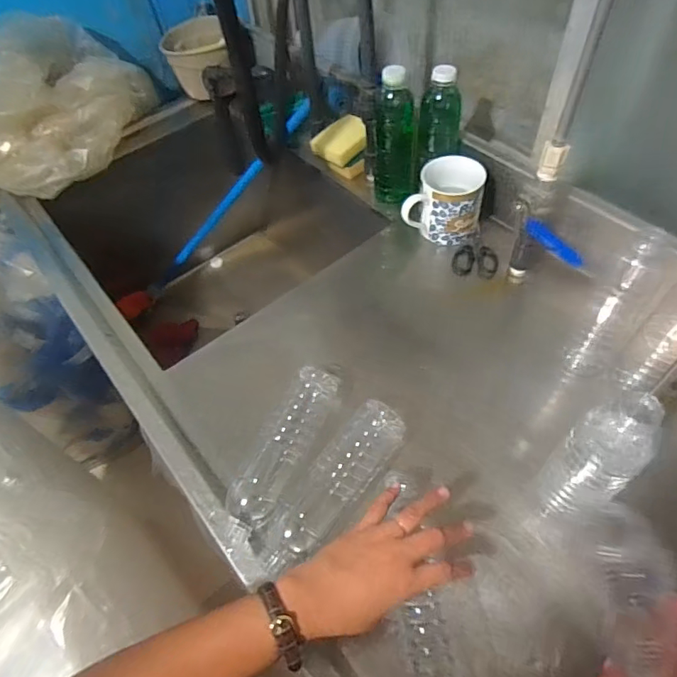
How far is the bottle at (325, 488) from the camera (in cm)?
53.8
